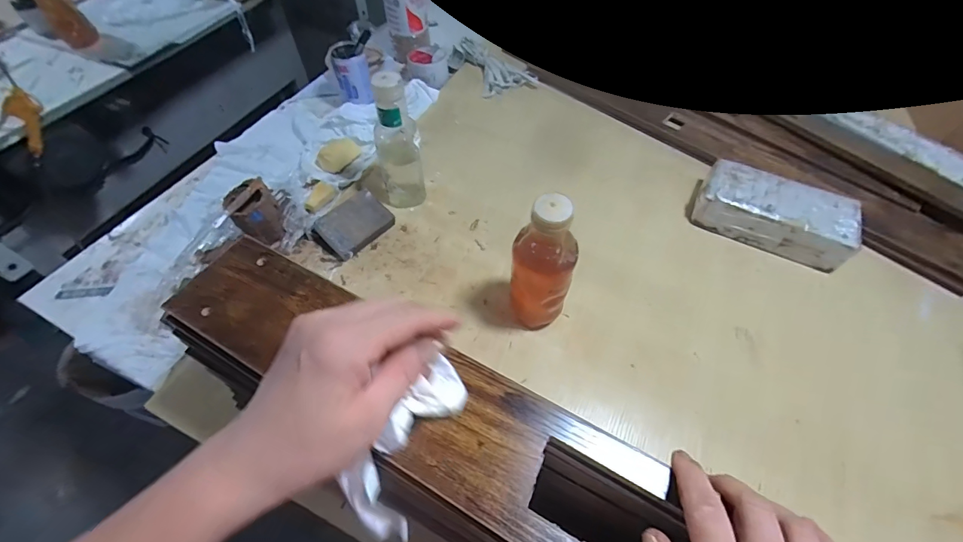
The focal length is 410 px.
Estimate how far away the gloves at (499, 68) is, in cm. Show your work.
Edge pixels: (457, 43), (535, 87)
Real size ≈ 19.0 cm
Size in the image = sqrt((535 - 457)^2 + (87 - 43)^2) = 90 px
Distance = focal length * real size / size in the image = 410 * 19.0 / 90 = 86.6 cm
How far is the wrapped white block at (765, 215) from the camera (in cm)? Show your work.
Edge pixels: (698, 189), (861, 243)
Real size ≈ 25.7 cm
Size in the image = sqrt((861 - 698)^2 + (243 - 189)^2) = 172 px
Distance = focal length * real size / size in the image = 410 * 25.7 / 172 = 61.3 cm
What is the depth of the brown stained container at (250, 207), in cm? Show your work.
Edge pixels: (238, 186), (276, 242)
Real size ≈ 10.2 cm
Size in the image = sqrt((276 - 238)^2 + (242 - 186)^2) = 68 px
Distance = focal length * real size / size in the image = 410 * 10.2 / 68 = 61.5 cm
